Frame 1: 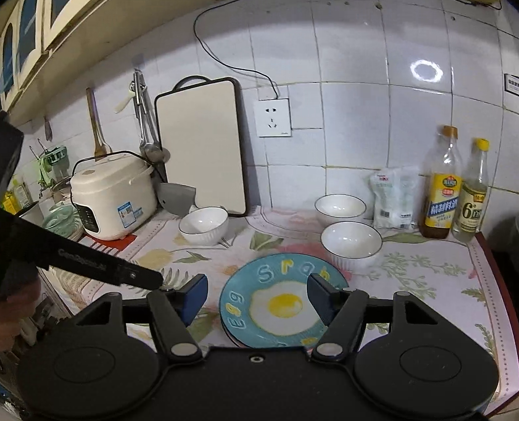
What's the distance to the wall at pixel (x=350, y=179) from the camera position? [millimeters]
567
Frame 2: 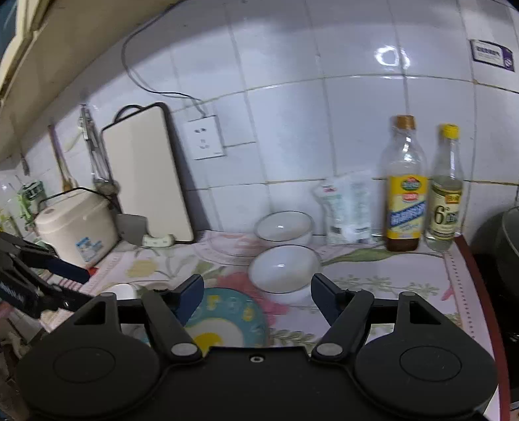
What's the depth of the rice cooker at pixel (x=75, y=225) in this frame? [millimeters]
548
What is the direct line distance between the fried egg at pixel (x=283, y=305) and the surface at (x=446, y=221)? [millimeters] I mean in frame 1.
419
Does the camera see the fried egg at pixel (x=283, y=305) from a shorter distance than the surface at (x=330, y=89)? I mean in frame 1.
yes
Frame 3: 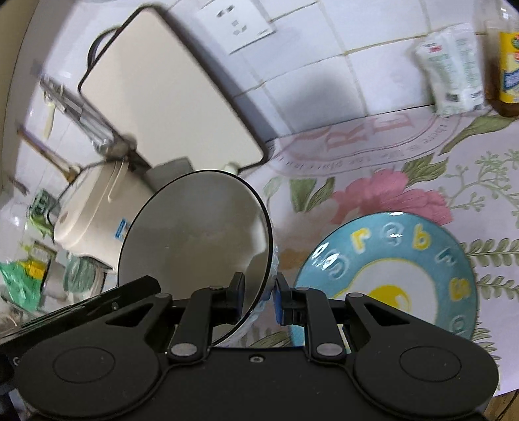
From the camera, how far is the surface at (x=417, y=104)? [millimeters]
347
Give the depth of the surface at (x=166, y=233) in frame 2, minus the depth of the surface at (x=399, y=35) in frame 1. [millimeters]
283
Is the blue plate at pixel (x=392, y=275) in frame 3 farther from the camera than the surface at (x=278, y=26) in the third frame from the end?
no
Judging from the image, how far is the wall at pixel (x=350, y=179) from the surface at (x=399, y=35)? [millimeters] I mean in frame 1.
370
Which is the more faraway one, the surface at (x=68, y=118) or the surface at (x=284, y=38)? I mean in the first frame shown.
surface at (x=68, y=118)
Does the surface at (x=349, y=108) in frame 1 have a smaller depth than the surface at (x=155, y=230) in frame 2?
yes
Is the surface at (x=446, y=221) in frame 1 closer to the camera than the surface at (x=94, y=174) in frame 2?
yes
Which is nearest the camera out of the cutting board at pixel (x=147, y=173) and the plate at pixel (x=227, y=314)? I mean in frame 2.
plate
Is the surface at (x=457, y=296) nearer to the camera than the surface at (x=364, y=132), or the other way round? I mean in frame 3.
surface at (x=457, y=296)
